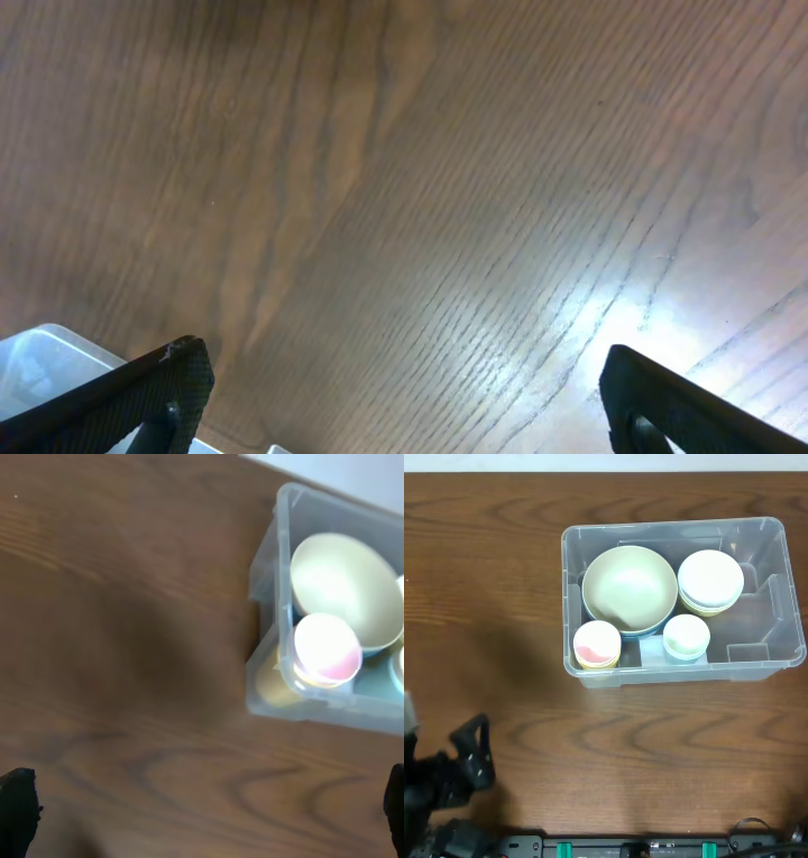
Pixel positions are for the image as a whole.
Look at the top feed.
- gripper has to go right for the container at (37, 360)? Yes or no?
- No.
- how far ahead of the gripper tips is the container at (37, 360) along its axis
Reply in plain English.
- 12.9 centimeters or so.
